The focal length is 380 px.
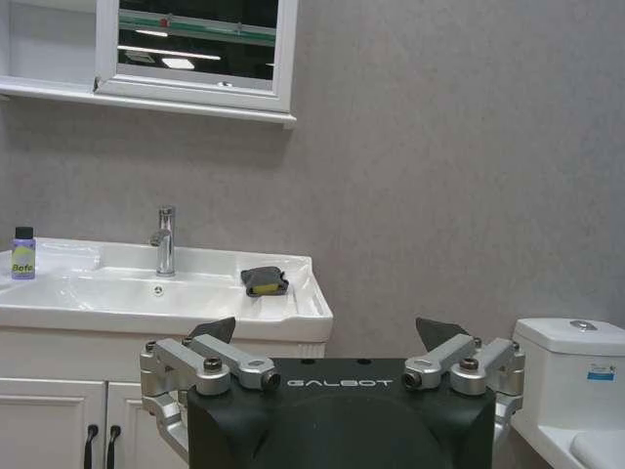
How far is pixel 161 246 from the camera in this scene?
3.321ft

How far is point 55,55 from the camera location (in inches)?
39.66

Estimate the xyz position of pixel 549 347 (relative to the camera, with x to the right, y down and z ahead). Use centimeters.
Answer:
(68.7, 30.7, 107.5)

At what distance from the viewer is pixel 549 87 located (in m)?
1.15

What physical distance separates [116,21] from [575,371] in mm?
1524

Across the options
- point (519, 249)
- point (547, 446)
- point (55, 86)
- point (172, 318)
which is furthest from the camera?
point (519, 249)

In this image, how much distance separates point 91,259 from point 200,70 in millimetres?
584

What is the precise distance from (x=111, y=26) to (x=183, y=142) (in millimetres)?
311

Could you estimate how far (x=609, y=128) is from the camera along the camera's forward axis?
1.18 m

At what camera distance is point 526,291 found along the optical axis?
1.23 metres

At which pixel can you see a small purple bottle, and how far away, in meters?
(24, 254), 0.869 meters

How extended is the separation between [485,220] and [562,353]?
43.0cm

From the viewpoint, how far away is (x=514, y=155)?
45.82 inches

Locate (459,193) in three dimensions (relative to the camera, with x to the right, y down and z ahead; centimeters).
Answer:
(46.4, -13.8, 116.2)

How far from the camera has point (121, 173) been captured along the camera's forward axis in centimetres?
105.8

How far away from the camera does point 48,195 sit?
1.05 meters

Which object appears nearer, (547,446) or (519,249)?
(547,446)

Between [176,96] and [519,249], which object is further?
[519,249]
